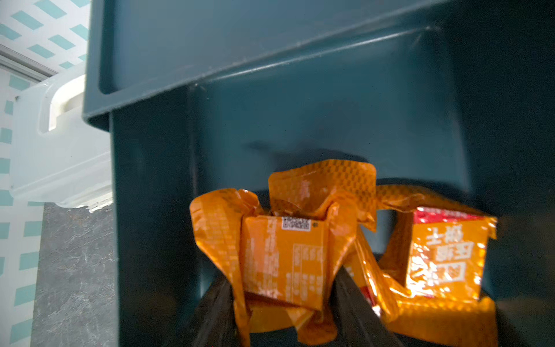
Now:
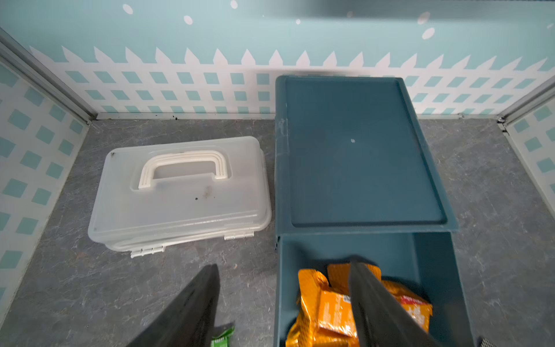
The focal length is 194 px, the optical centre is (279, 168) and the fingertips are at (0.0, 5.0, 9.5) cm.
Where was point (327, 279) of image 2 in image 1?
[261, 199]
